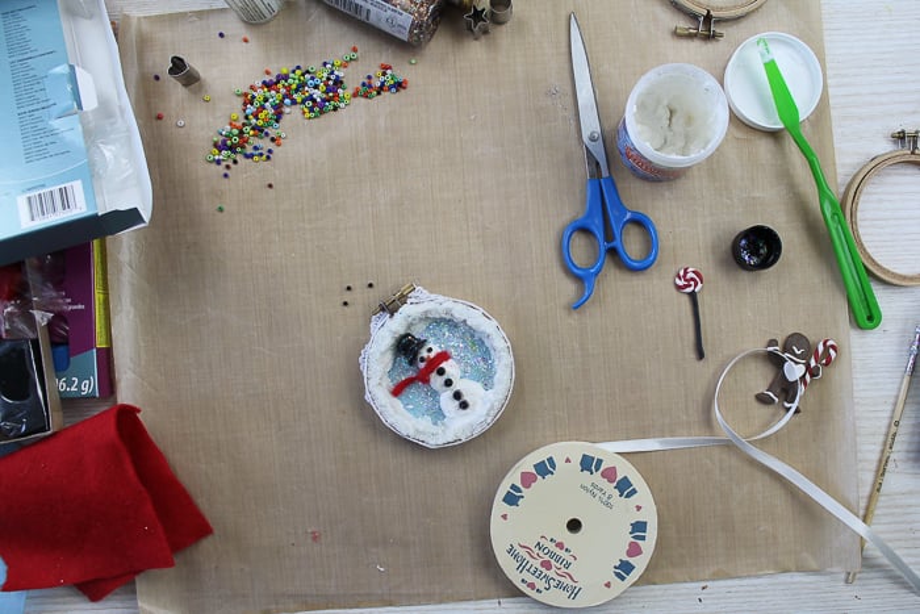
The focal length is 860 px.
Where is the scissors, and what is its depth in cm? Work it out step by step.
Location: (599, 187)
Opposite edges: (573, 13), (589, 297)
Size in the image = sqrt((589 - 573)^2 + (297 - 13)^2) = 284 px
Actual size: about 15.4 cm
Distance = focal length * actual size / size in the image = 860 * 15.4 / 284 = 46.6 cm
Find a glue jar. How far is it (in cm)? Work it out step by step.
Location: (672, 121)
Opposite edges: (632, 172), (707, 72)
Size in the image = sqrt((707 - 632)^2 + (172 - 72)^2) = 125 px
Actual size: about 6.5 cm
Distance = focal length * actual size / size in the image = 860 * 6.5 / 125 = 44.7 cm
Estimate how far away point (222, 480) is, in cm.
47.3
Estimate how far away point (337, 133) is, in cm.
47.7
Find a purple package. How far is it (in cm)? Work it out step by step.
Location: (82, 321)
Opposite edges: (78, 246), (84, 397)
Size in the image = sqrt((84 - 78)^2 + (397 - 246)^2) = 151 px
Actual size: about 8.3 cm
Distance = focal length * actual size / size in the image = 860 * 8.3 / 151 = 47.3 cm
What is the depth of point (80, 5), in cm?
43.7
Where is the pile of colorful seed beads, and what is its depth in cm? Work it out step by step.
Location: (291, 97)
Opposite edges: (207, 155), (391, 66)
Size in the image = sqrt((391 - 207)^2 + (155 - 66)^2) = 204 px
Actual size: about 11.3 cm
Distance = focal length * actual size / size in the image = 860 * 11.3 / 204 = 47.6 cm
